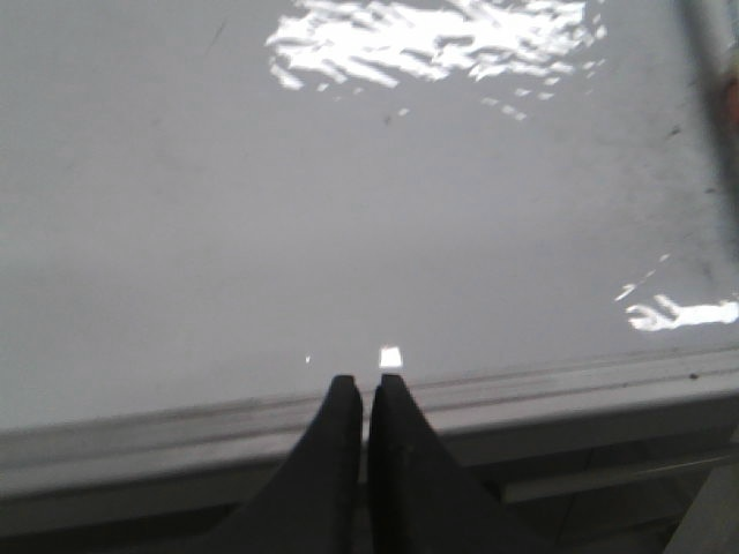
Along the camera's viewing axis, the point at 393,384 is 0.107 m out.
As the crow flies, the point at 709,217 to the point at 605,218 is 0.042 m.
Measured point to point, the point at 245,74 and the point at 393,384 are 0.120 m apart.
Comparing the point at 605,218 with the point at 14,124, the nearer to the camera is the point at 14,124.
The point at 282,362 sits 0.173 m from the camera.
